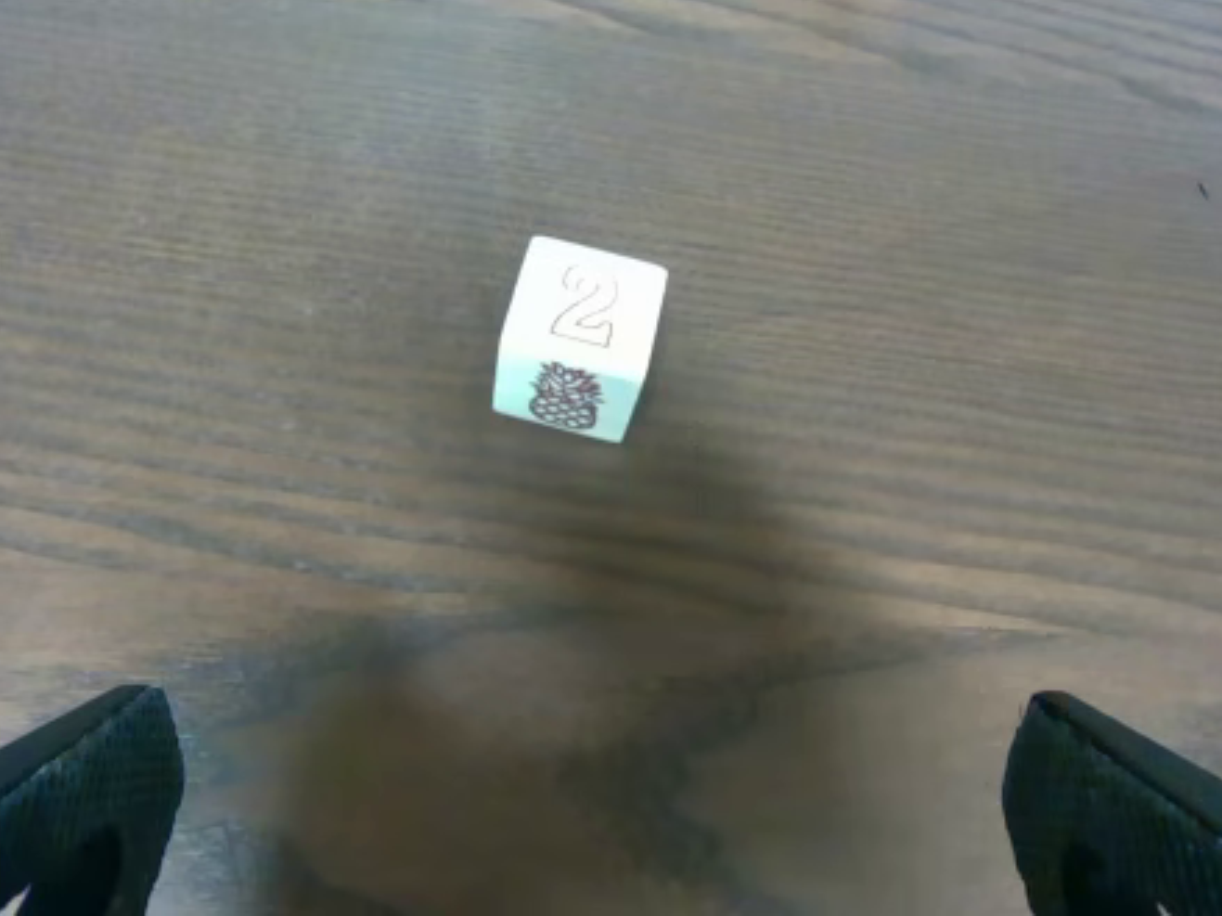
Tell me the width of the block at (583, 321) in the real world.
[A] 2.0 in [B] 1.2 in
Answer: [B] 1.2 in
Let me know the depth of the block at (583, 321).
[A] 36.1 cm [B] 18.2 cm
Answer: [B] 18.2 cm
